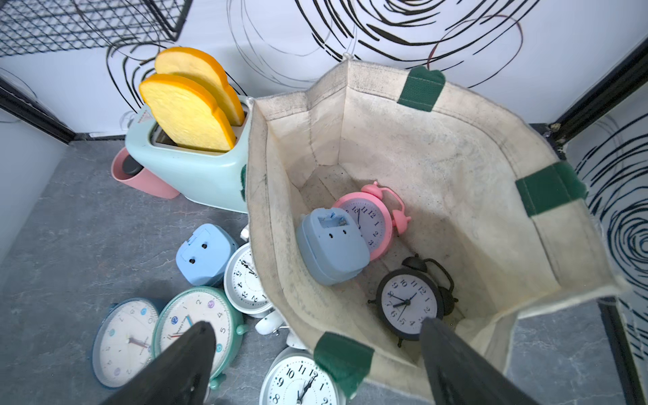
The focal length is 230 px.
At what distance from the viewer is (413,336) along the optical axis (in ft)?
0.972

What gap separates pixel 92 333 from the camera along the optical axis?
41.1 centimetres

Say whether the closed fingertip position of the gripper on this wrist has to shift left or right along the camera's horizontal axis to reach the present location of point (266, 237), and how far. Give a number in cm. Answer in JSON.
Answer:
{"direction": "left", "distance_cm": 4.7}

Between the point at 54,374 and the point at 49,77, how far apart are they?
57.1 cm

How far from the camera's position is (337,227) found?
30.4 centimetres

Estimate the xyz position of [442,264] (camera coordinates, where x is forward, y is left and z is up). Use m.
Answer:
(0.336, -0.187, -0.088)

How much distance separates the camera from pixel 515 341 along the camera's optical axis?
1.022 ft

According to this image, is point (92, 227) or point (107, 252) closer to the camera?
point (107, 252)

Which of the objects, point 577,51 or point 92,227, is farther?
point 92,227

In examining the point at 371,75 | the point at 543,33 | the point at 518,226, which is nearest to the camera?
the point at 518,226

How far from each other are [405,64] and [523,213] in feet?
0.934

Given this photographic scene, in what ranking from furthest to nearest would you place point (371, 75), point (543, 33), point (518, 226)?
point (543, 33), point (371, 75), point (518, 226)

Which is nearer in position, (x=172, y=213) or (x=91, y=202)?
(x=172, y=213)

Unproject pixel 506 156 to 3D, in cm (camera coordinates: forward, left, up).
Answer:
(22.8, -19.2, 4.3)

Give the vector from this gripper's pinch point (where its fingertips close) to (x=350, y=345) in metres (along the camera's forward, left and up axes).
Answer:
(0.064, -0.023, -0.044)

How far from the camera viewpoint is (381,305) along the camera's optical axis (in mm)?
318

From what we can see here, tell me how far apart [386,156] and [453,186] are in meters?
0.104

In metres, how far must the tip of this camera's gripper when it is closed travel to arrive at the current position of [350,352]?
0.076

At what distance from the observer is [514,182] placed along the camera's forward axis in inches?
8.47

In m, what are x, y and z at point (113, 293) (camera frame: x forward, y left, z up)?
(0.433, 0.392, -0.164)

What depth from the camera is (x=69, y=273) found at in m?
0.465

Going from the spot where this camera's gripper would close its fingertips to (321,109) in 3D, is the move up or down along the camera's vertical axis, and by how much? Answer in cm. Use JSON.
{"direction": "up", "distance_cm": 15.5}

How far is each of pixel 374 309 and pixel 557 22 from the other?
43.7 cm

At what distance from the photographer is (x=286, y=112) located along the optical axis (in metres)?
0.253

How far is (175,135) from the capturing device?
1.064 ft

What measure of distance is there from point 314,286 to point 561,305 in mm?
196

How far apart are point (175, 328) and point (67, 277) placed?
323mm
